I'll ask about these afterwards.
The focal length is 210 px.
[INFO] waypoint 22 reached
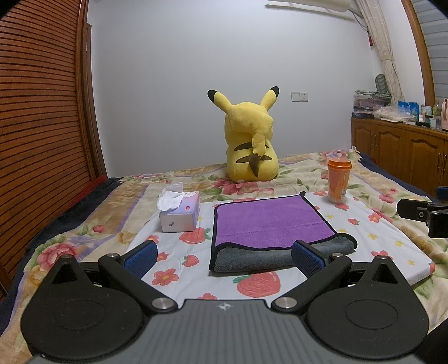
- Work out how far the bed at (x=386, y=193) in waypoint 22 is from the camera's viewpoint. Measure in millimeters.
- I'd estimate 648 millimeters.
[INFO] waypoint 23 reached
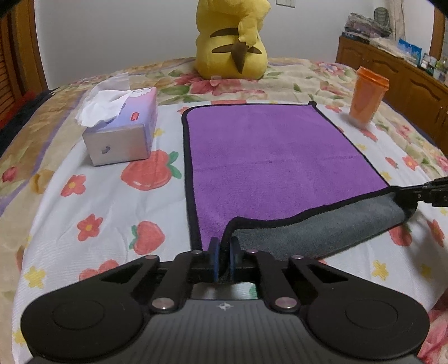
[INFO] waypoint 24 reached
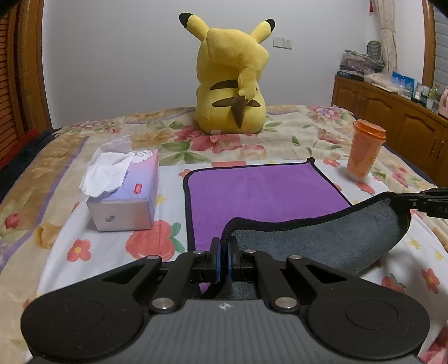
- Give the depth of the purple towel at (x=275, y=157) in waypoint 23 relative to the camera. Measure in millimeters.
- Maybe 276 millimeters.
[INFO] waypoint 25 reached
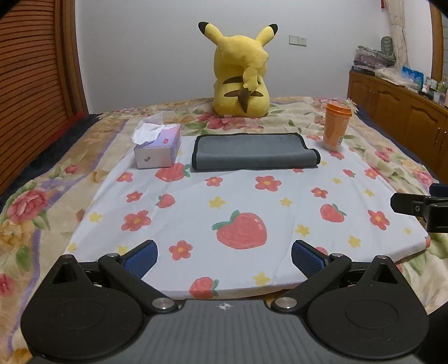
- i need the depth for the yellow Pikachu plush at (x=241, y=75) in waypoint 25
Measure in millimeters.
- Depth: 716 millimeters.
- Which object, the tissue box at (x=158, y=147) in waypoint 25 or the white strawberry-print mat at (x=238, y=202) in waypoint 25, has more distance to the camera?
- Farther: the tissue box
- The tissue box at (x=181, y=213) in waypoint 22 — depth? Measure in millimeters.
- About 517 millimeters from the camera.
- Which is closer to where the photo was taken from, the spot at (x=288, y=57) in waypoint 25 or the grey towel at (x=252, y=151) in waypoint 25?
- The grey towel at (x=252, y=151) in waypoint 25 is closer to the camera.
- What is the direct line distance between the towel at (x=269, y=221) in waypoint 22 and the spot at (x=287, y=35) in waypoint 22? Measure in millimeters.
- I get 1908 millimeters.
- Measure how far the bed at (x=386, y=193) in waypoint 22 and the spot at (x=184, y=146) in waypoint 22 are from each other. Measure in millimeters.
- Approximately 1629 millimeters.
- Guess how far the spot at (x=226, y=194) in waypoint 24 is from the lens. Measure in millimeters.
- The camera is 351 millimeters from the spot at (x=226, y=194) in waypoint 24.
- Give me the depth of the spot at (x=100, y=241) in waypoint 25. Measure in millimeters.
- I'd say 289 millimeters.
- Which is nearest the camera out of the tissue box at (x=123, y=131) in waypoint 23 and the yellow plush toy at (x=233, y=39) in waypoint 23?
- The tissue box is in front.
